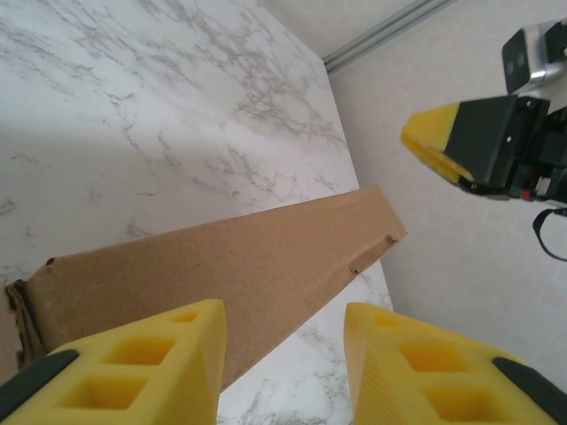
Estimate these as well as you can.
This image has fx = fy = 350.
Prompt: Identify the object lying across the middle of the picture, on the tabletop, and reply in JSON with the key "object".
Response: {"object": "flat piece of cardboard"}

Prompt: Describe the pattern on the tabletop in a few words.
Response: White marble with grey veins

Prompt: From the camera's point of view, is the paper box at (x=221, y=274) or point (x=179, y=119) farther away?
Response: point (x=179, y=119)

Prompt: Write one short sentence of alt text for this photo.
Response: A yellow-fingered gripper hovers over a brown cardboard piece on a marble-look surface, with another gripper at the upper right.

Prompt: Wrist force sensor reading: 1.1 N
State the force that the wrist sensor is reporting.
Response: The wrist sensor is reporting a force of 1.1 N.

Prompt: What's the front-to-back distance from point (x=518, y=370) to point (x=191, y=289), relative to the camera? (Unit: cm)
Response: 7.9

